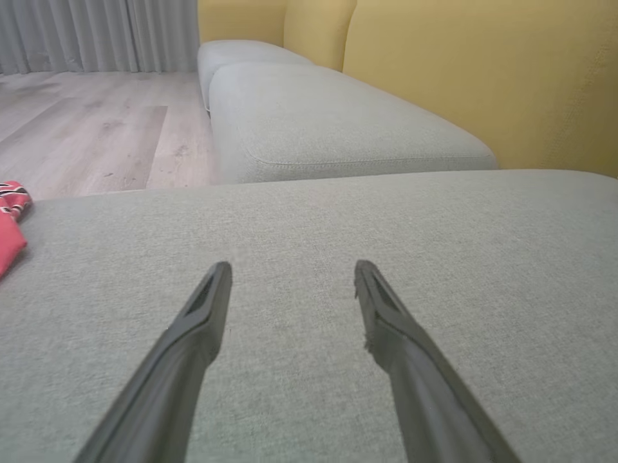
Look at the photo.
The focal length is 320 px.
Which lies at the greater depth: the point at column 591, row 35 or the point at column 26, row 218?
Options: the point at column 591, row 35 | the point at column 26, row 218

the point at column 591, row 35

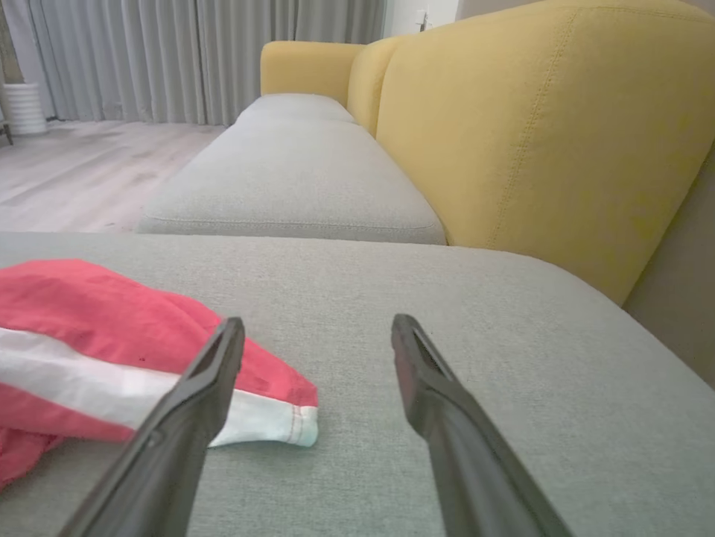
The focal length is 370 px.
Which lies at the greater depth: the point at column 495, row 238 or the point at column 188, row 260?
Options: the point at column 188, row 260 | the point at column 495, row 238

the point at column 495, row 238

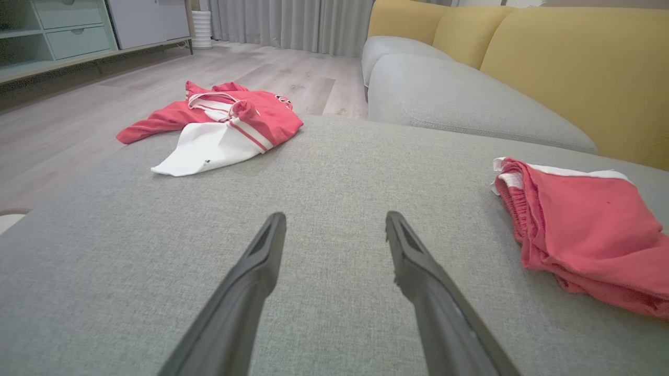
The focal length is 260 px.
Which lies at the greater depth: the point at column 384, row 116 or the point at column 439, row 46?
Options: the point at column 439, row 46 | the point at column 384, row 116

the point at column 439, row 46

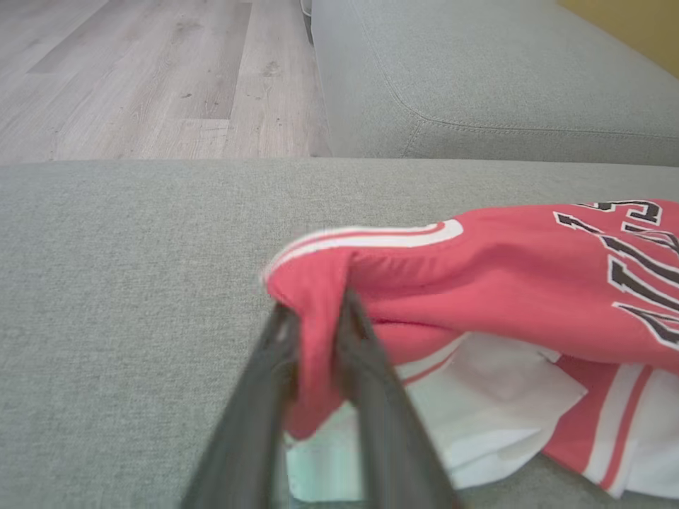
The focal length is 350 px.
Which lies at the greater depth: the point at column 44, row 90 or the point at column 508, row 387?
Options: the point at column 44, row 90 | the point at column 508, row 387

the point at column 44, row 90

